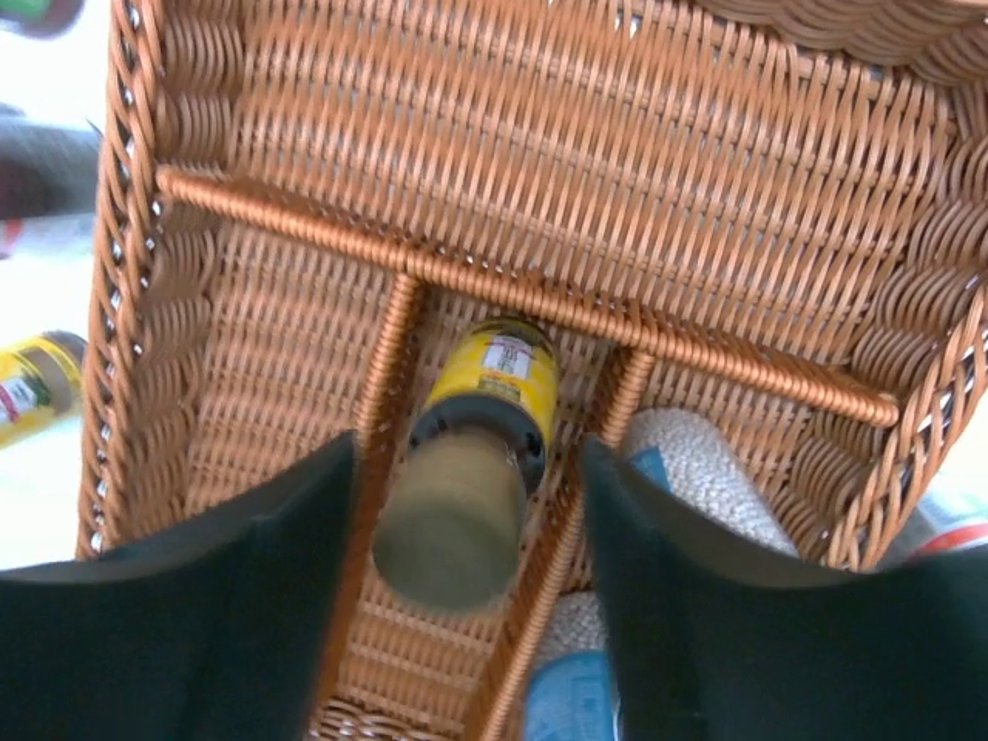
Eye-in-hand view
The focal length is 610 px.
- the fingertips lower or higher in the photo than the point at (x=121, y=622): higher
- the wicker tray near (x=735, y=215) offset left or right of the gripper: 98 mm right
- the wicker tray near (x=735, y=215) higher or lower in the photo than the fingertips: higher
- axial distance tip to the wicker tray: 114 mm
